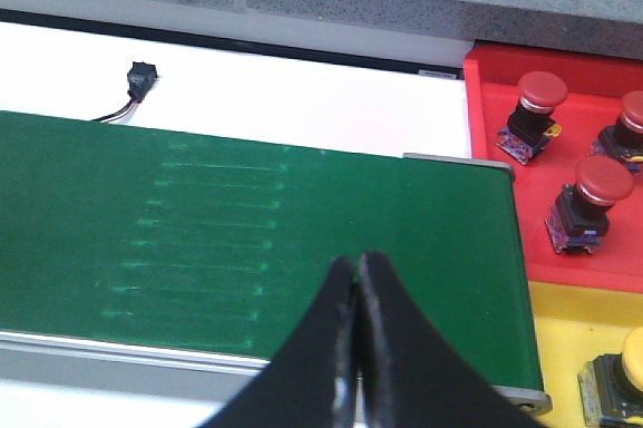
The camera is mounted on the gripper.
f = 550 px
Q1. Would telling the robot to swing its gripper leftward in the camera frame send it toward it or away from it, with respect to the domed red button @ (x=543, y=88)?
A) toward it
B) away from it
A1. B

Q2. Would a person facing the camera need to reach to their right to get the domed red button @ (x=543, y=88)?
A) yes
B) no
A2. B

